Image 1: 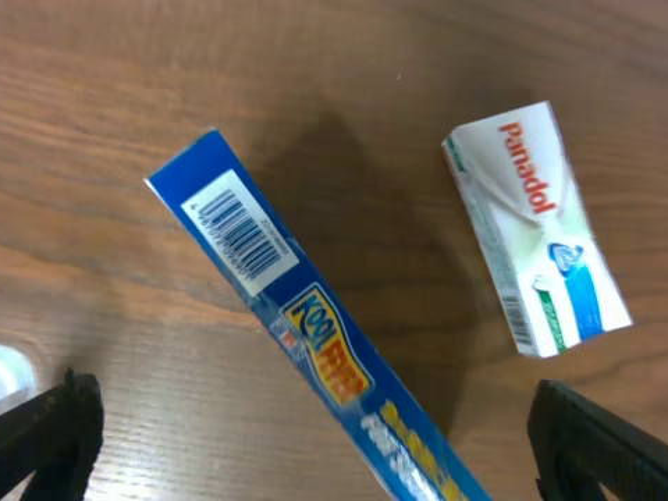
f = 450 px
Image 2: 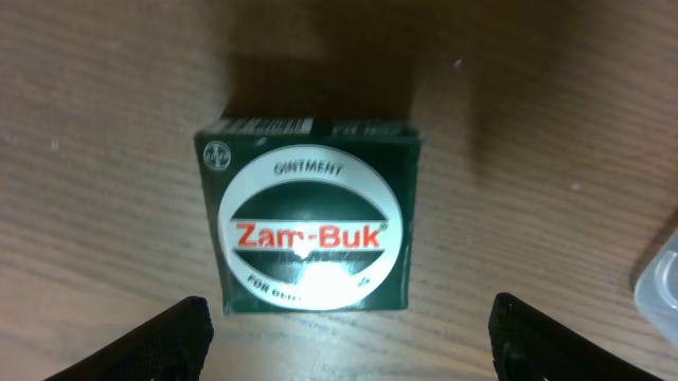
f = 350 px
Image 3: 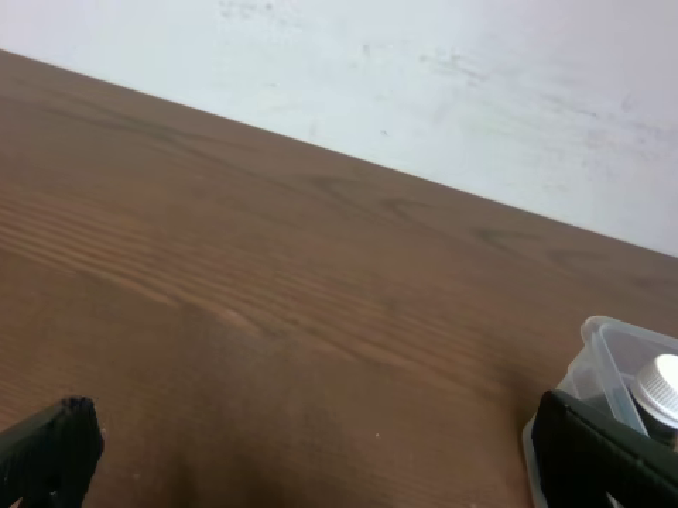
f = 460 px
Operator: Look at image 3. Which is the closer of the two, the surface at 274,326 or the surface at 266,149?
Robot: the surface at 274,326
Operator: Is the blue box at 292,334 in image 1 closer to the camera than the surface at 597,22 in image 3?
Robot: yes
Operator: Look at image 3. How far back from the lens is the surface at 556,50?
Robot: 20.5 inches
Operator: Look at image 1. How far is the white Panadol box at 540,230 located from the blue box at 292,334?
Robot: 5.8 inches
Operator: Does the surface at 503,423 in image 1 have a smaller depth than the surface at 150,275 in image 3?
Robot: yes
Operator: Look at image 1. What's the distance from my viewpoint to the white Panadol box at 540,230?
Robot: 8.7 inches
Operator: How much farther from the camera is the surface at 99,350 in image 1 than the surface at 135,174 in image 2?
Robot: 3.6 inches
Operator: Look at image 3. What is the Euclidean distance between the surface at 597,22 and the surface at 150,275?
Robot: 20.4 inches
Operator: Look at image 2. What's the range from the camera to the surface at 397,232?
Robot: 3.9 inches
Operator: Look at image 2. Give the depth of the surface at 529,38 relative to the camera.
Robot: 4.2 inches
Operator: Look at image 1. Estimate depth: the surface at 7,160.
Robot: 8.6 inches
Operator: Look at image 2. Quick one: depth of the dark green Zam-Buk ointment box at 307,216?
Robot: 3.8 inches
